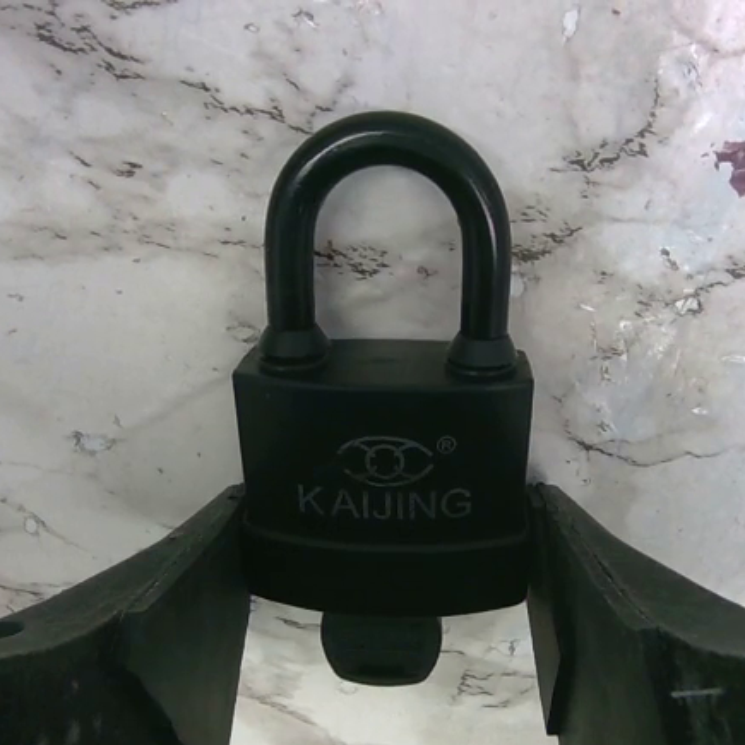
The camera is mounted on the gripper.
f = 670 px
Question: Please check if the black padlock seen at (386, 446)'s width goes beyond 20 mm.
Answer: yes

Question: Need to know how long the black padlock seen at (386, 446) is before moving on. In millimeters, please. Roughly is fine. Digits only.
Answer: 88

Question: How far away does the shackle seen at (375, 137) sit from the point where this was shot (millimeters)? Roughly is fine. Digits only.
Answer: 105

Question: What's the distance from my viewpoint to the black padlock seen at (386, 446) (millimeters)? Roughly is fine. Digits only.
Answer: 117

